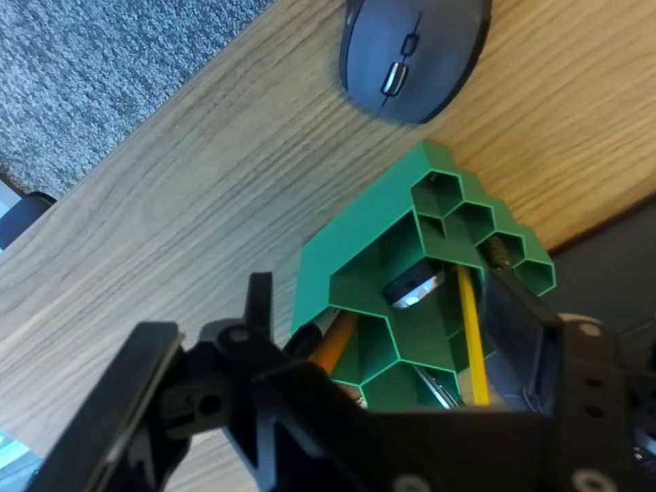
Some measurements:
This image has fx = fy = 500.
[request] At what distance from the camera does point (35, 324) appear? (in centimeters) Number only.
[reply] 38.9
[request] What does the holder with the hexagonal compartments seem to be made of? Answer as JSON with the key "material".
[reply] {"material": "plastic"}
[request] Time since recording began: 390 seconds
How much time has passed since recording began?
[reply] 390 seconds
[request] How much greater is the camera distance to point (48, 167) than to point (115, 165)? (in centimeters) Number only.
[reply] 84.3
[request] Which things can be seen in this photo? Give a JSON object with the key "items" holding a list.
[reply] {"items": ["computer mouse", "green organizer with hexagonal compartments", "yellow stick-like object", "wood-grain tabletop", "blue-grey carpet", "black gripper"]}
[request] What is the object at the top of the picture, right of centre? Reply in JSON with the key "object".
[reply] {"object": "computer mouse"}
